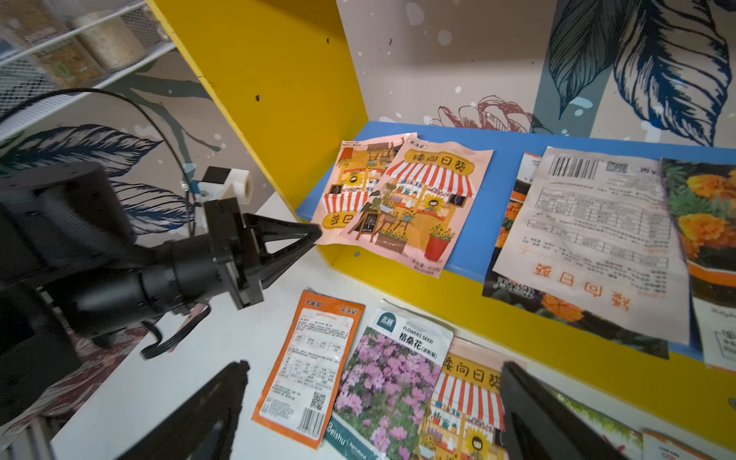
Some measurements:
Prompt: Distance, please: fingertips to the blue board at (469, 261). Use inches. No need to be exact.
Response: I estimate 7 inches.

